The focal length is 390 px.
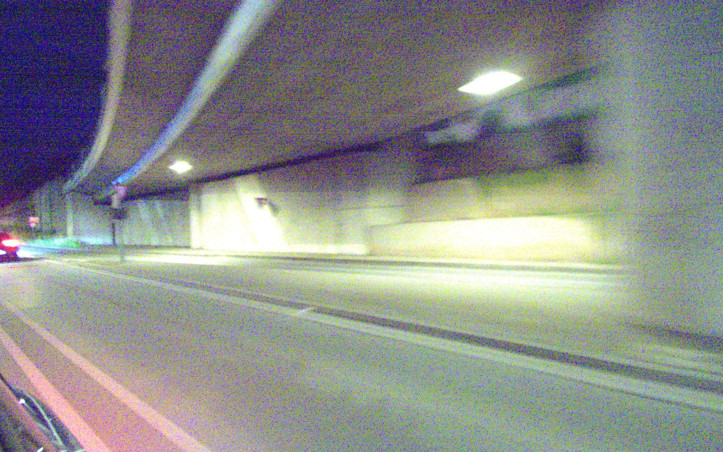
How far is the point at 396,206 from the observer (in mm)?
17997

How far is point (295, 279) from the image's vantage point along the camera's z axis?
9962 millimetres

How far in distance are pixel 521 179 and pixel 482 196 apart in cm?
161

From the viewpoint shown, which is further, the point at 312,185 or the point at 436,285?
the point at 312,185

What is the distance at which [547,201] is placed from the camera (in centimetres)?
1406

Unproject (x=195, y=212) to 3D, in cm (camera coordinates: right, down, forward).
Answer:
(-1156, -91, 2683)

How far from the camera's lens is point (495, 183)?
50.1 ft

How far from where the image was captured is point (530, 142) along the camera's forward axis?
15.5 metres

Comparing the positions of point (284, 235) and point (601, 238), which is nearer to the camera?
point (601, 238)

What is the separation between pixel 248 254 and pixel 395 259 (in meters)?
9.86

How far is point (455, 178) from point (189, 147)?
457 inches

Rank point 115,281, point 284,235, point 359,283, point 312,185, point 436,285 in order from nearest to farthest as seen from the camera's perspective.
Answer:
point 436,285 → point 359,283 → point 115,281 → point 312,185 → point 284,235

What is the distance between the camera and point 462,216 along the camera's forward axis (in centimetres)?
1614

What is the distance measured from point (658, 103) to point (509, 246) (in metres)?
9.37

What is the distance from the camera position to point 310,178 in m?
20.1

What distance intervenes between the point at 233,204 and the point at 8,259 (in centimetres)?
1115

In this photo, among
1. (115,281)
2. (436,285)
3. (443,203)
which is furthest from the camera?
(443,203)

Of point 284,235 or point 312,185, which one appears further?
point 284,235

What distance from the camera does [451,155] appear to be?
17775 mm

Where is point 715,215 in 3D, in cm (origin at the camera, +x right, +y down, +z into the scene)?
(397, -11, 444)

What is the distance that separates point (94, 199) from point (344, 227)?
33346mm

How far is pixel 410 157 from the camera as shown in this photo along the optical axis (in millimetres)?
18016

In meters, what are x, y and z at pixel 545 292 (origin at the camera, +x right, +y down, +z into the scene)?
(3.29, 1.15, 7.00)
